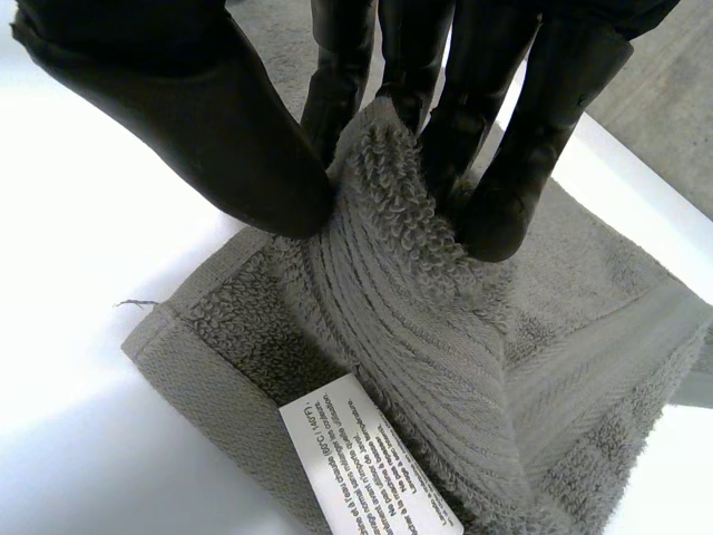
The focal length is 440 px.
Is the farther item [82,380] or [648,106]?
[648,106]

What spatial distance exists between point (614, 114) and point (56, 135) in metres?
0.702

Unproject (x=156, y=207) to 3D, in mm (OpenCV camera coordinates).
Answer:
(-113, -32, 253)

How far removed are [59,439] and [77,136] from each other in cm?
17.6

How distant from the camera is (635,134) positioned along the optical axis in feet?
2.070

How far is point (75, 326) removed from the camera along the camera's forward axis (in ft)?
0.671

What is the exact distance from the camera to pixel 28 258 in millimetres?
214

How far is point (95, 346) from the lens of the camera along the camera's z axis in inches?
7.99

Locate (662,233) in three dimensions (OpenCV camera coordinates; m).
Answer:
(0.366, -0.036, 0.514)

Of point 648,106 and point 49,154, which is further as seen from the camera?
point 648,106

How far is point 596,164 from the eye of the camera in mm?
552

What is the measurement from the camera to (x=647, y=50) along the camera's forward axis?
0.604 meters

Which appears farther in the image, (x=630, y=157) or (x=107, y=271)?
(x=630, y=157)

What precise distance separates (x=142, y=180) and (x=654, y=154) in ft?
2.195

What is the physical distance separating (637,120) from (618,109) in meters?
0.032

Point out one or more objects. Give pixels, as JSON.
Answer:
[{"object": "white printed label", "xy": [368, 469]}]

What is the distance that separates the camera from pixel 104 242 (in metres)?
0.231

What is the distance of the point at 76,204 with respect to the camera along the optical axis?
0.238m
